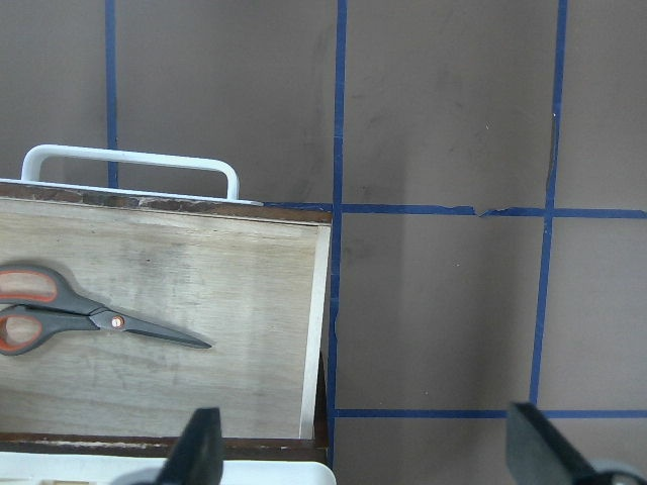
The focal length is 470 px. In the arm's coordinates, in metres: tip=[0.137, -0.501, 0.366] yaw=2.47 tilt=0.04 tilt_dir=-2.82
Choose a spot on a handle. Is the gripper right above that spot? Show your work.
Handle: at (41, 287)
Going straight down, the gripper lands at: (331, 273)
Offset right in the image ≈ -0.244 m
Offset up in the image ≈ 0.011 m (measured in the arm's xy plane; from this camera angle, the point appears below the landing spot)
Image right, in the arm's axes = (cos(yaw), sin(yaw)) = (cos(2.47), sin(2.47)) = (-0.783, 0.622)
Image up, in the arm's axes = (-sin(yaw), cos(yaw)) = (-0.622, -0.783)
Move = offset right × image right + offset up × image up = -0.244 × (-0.783, 0.622) + 0.011 × (-0.622, -0.783) = (0.184, -0.160) m
New position = tip + move = (0.137, -0.501) + (0.184, -0.160) = (0.321, -0.661) m
Length of the move = √(0.184² + (-0.160)²) = 0.244 m
Lined up (within 0.02 m)? 0.244 ≥ 0.02, so no
